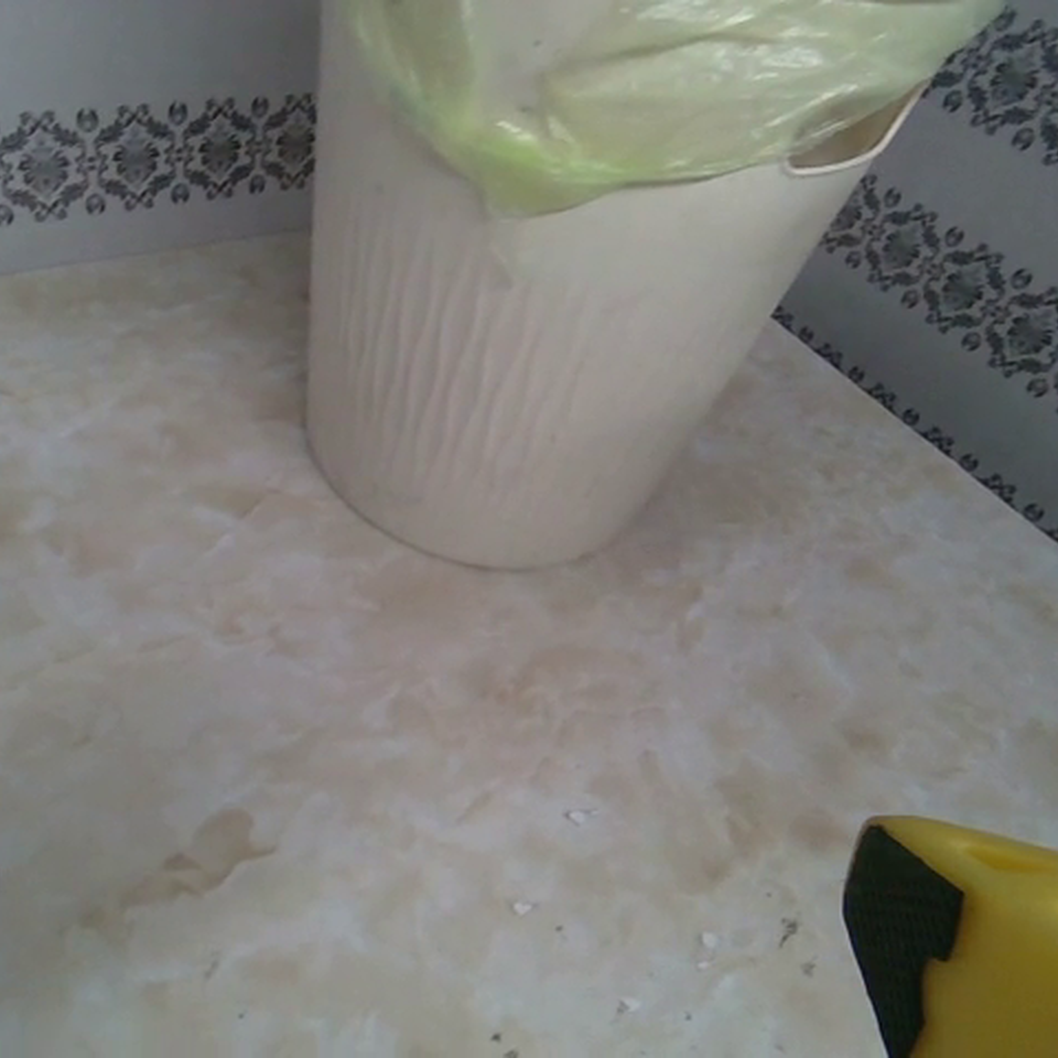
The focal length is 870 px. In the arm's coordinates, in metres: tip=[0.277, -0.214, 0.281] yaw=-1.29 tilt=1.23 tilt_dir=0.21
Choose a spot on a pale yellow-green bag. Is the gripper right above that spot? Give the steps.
Pale yellow-green bag: at (673, 89)
Going straight down, the gripper lands: below the image
Offset right in the image ≈ 0.079 m
Offset up in the image ≈ 0.246 m
Image right, in the arm's axes = (cos(yaw), sin(yaw)) = (cos(-1.29), sin(-1.29)) = (0.277, -0.961)
Image up, in the arm's axes = (-sin(yaw), cos(yaw)) = (0.961, 0.277)
Move = offset right × image right + offset up × image up = 0.079 × (0.277, -0.961) + 0.246 × (0.961, 0.277) = (0.258, -0.008) m
Goal = tip + move = (0.277, -0.214) + (0.258, -0.008) = (0.535, -0.222) m
Length of the move = √(0.258² + (-0.008)²) = 0.258 m
Lined up (within 0.02 m)? 0.258 ≥ 0.02, so no
